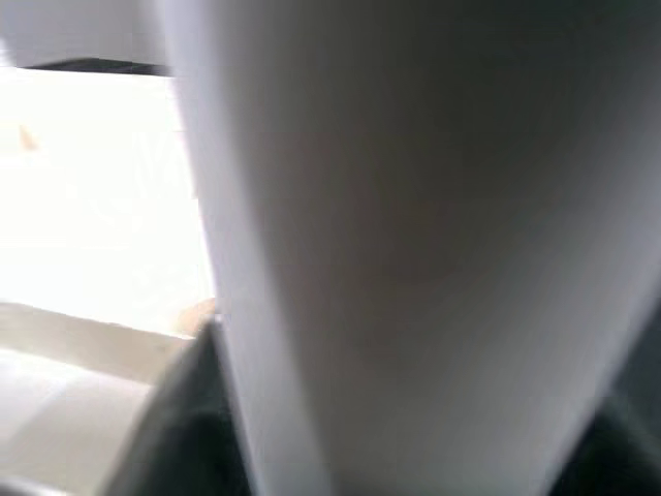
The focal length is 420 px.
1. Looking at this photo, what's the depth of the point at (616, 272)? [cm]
5.1 cm.
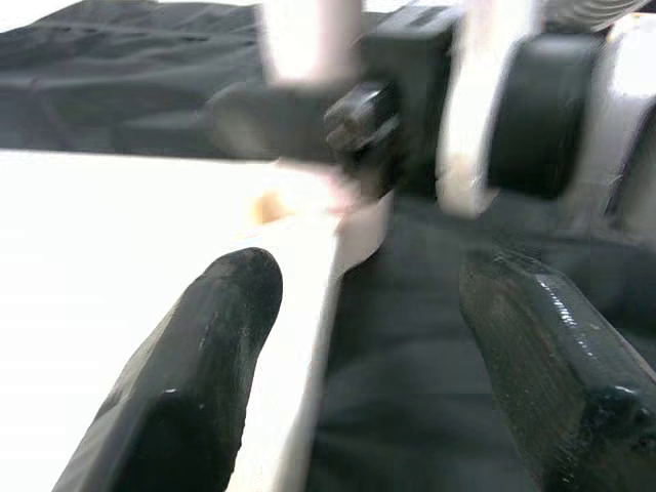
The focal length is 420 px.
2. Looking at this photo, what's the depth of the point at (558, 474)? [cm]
6.2 cm.
